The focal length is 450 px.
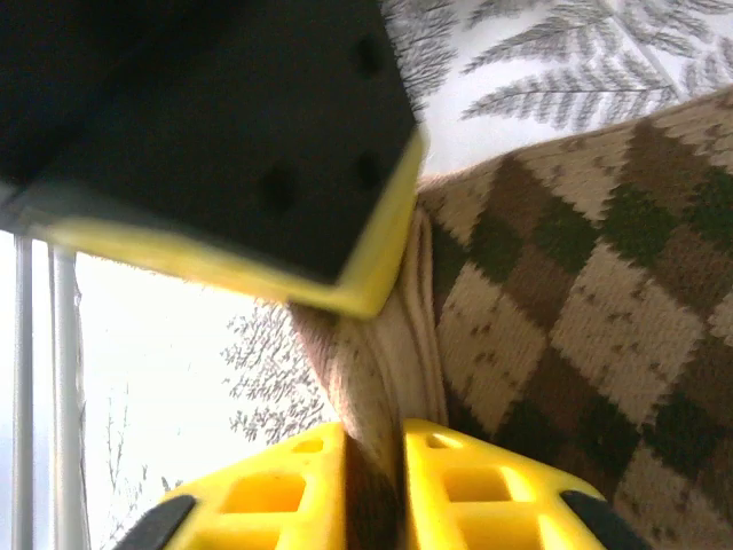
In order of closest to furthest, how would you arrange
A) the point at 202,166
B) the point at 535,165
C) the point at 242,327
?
the point at 202,166 < the point at 535,165 < the point at 242,327

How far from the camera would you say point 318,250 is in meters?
0.060

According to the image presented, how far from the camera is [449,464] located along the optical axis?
71 millimetres

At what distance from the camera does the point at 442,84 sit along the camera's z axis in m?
0.119

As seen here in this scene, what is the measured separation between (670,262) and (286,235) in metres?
0.070

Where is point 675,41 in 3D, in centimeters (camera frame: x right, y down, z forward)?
(7.0, -5.3, 10.1)

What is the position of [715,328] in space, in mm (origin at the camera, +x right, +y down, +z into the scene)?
(61, 9, 78)

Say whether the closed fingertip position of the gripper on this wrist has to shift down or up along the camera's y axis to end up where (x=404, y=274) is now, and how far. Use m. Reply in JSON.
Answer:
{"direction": "up", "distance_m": 0.036}

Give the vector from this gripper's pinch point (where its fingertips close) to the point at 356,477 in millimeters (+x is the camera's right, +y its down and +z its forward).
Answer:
(-4, 3, -9)

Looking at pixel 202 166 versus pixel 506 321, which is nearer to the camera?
pixel 202 166

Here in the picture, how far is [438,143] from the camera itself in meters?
0.117

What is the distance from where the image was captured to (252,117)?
0.169ft

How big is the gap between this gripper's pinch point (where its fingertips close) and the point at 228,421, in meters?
0.052

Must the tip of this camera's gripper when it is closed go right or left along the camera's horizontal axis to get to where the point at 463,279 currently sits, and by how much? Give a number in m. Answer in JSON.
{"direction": "right", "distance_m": 0.019}

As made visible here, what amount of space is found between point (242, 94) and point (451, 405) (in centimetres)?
7.2

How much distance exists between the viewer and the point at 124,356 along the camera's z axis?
5.60 inches

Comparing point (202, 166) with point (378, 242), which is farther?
point (378, 242)

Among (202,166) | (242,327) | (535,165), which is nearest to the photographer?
(202,166)

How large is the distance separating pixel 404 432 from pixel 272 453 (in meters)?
0.025

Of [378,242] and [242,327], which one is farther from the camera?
[242,327]

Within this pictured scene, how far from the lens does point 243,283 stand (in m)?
0.068

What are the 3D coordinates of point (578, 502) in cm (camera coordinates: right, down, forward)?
(2.9, 3.1, 6.0)

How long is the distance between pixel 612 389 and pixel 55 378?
0.168 m

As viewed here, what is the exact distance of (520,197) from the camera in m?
0.092

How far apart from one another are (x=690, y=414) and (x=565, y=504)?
0.035m

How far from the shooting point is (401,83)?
0.233ft

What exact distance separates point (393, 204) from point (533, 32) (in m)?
0.075
